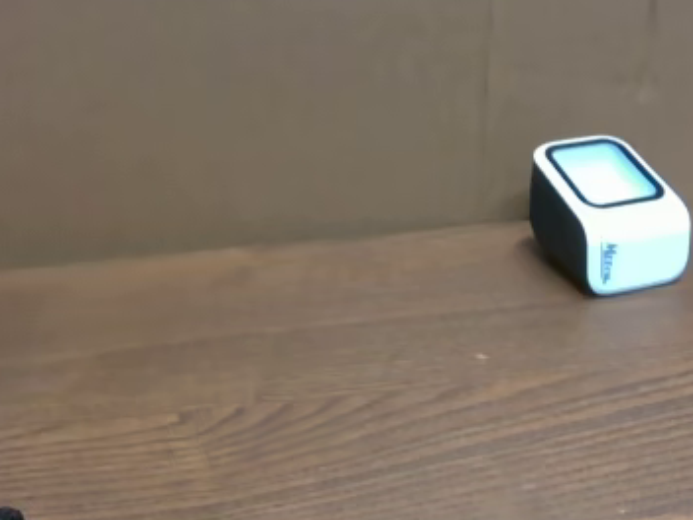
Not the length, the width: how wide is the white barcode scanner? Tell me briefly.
Approximately 12.2 cm.
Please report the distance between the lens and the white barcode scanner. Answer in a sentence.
Its depth is about 47.4 cm.
